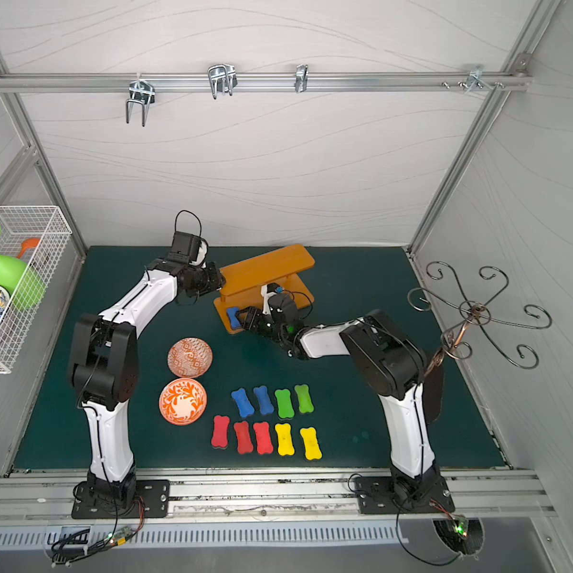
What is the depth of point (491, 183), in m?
0.913
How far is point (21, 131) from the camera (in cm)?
90.3
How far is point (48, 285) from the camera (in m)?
0.728
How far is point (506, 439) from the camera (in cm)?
88.1
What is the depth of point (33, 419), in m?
0.871
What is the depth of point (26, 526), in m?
0.731
